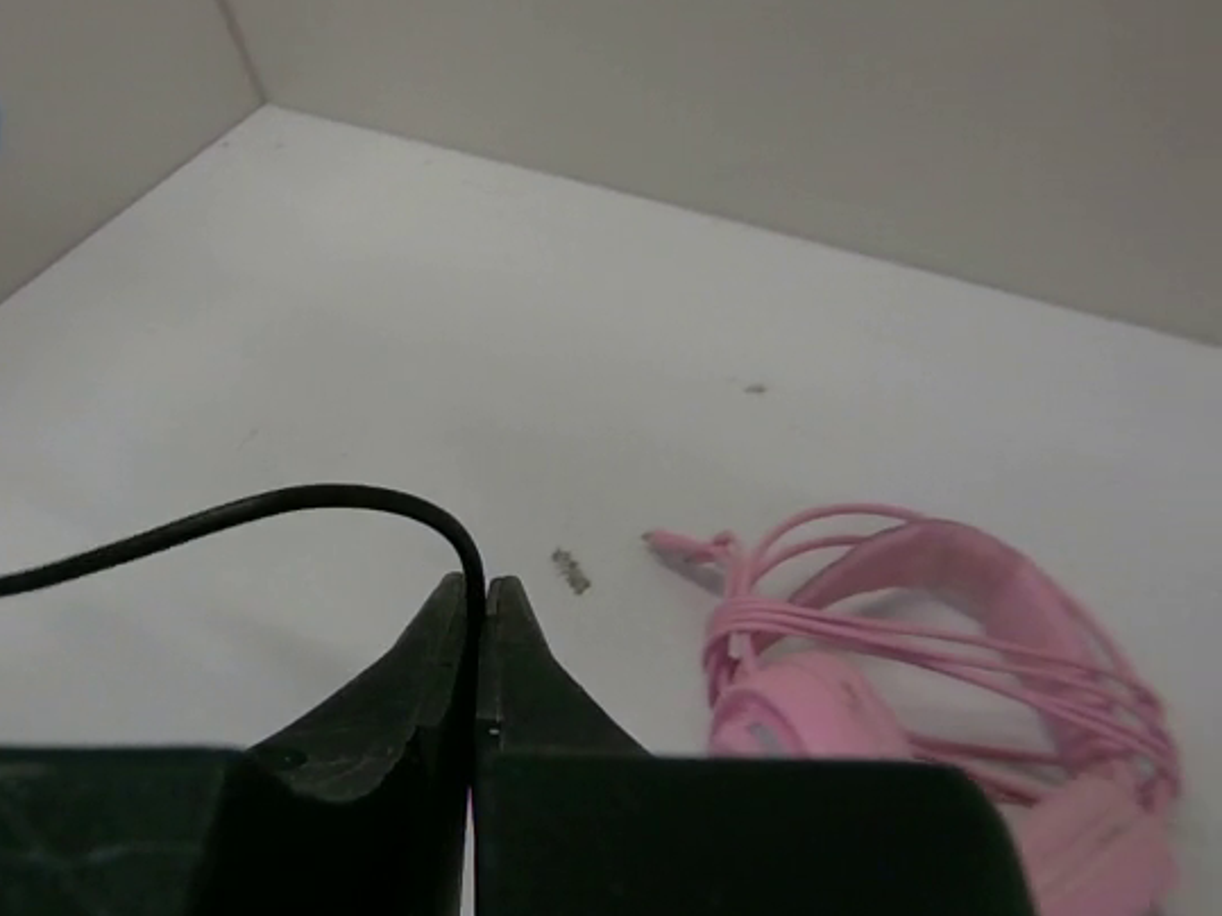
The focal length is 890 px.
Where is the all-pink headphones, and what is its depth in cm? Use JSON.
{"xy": [1098, 794], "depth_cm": 28.8}
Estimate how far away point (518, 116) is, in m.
0.687
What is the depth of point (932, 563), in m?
0.412
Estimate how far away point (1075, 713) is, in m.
0.341
